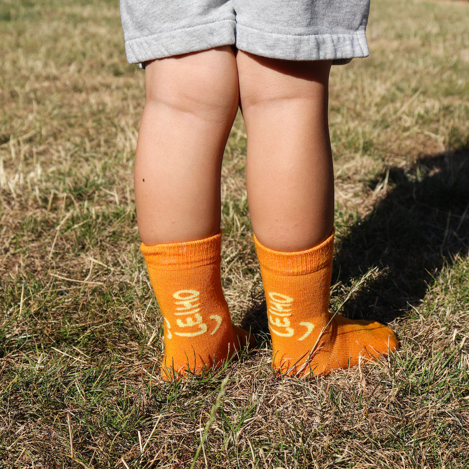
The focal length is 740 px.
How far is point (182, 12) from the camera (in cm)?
61.6
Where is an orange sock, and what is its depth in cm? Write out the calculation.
Location: (192, 305)
Edges: (181, 243), (202, 370)
Span in the image = √((202 − 181)² + (370 − 243)²) = 129 px
Actual span ≈ 12.2 cm
Depth = focal length × actual span / span in the image = 740 × 12.2 / 129 = 70.0 cm
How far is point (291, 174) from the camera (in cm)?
65.0
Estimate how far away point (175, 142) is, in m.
0.66
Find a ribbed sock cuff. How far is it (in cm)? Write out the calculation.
Location: (184, 253)
Edges: (145, 257), (219, 250)
Span in the image = √((219 − 145)² + (257 − 250)²) = 74 px
Actual span ≈ 6.8 cm
Depth = focal length × actual span / span in the image = 740 × 6.8 / 74 = 68.0 cm
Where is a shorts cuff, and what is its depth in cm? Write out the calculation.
Location: (303, 45)
Edges: (236, 41), (367, 48)
Span in the image = √((367 − 236)² + (48 − 41)²) = 131 px
Actual span ≈ 10.9 cm
Depth = focal length × actual span / span in the image = 740 × 10.9 / 131 = 61.6 cm
